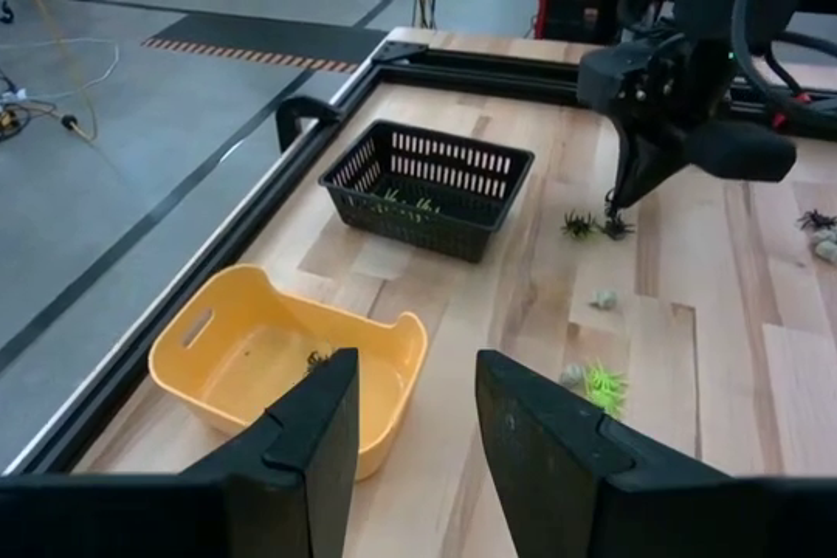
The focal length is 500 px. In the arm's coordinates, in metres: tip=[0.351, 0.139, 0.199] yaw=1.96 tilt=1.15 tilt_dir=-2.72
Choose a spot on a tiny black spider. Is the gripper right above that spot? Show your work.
Tiny black spider: pixel (614, 227)
Spot straight below the gripper: below the picture
Error right in the picture ≈ 0.188 m
Error up in the picture ≈ 0.283 m
Picture right, in the arm's axes = (cos(yaw), sin(yaw)) = (cos(1.96), sin(1.96)) = (-0.379, 0.925)
Picture up, in the arm's axes = (-sin(yaw), cos(yaw)) = (-0.925, -0.379)
Move = error right × picture right + error up × picture up = 0.188 × (-0.379, 0.925) + 0.283 × (-0.925, -0.379) = (-0.333, 0.067) m
New position = tip + move = (0.351, 0.139) + (-0.333, 0.067) = (0.018, 0.206) m
Distance to move = √((-0.333)² + 0.067²) = 0.340 m
Lined up (within 0.02 m)? 0.340 ≥ 0.02, so no
